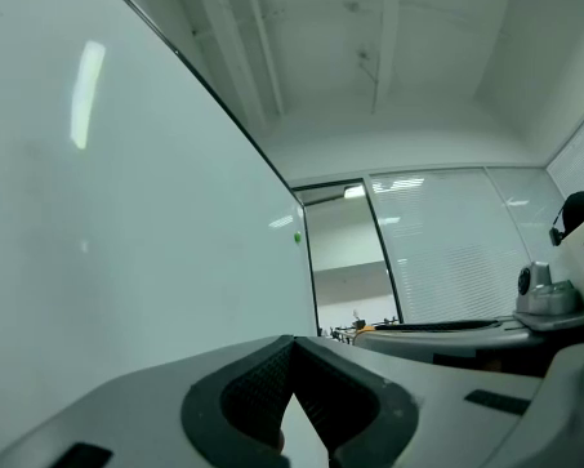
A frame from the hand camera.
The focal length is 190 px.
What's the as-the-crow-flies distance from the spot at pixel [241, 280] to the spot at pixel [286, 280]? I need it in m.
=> 0.159 m
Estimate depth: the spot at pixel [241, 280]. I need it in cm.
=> 26.9 cm
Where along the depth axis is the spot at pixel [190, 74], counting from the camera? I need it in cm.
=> 25.2 cm
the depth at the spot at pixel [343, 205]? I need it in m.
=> 3.356 m
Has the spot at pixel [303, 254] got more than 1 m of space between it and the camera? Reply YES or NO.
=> NO
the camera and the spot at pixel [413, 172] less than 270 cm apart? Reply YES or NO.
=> YES
